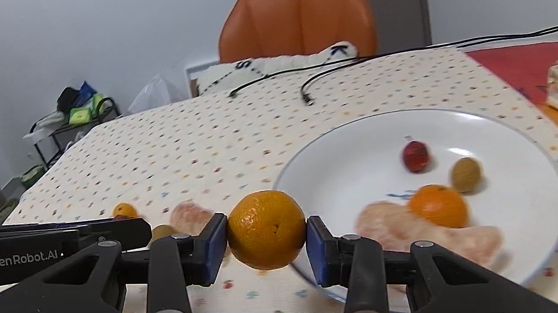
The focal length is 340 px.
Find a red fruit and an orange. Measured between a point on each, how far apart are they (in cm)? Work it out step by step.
Red fruit: pixel (415, 155), depth ≈ 25.8 cm
Orange: pixel (267, 226), depth ≈ 12.4 cm
Gap in the image plane ≈ 12.2 cm
Depth gap = 25.8 − 12.4 = 13.4 cm
Total distance = √(gap in the image plane² + depth gap²) = √(12.2² + 13.4²) = 18.1 cm
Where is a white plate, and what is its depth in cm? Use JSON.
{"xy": [352, 167], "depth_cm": 28.0}
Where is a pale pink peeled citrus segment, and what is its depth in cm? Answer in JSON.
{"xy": [388, 222], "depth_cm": 18.2}
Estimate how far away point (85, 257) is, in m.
0.078
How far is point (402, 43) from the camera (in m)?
1.714
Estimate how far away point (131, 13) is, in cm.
167.8
